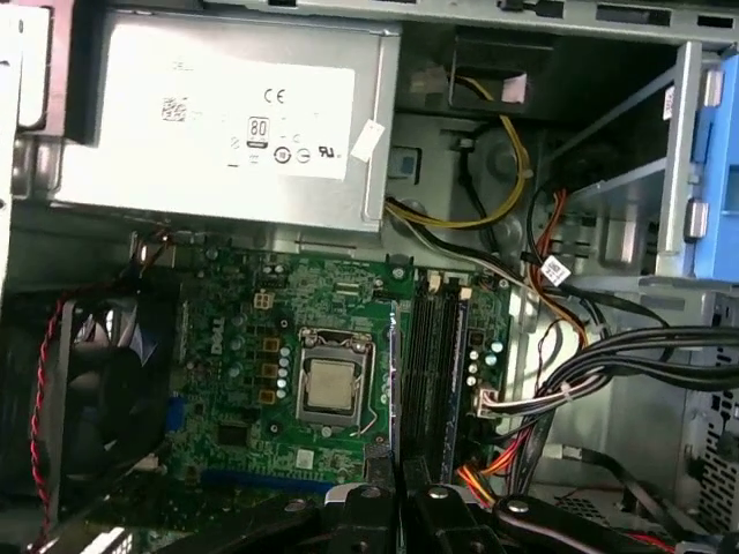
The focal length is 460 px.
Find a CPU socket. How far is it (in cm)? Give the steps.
Location: (337, 358)
Endpoints: (333, 425), (337, 331)
Span in pixels = √((337 − 333)² + (425 − 331)²) = 94 px
Actual span ≈ 6.5 cm
Distance from the camera = focal length × actual span ÷ span in pixels = 460 × 6.5 ÷ 94 = 31.8 cm
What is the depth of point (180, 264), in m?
0.305
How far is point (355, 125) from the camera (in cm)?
17.7
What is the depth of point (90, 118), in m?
0.179
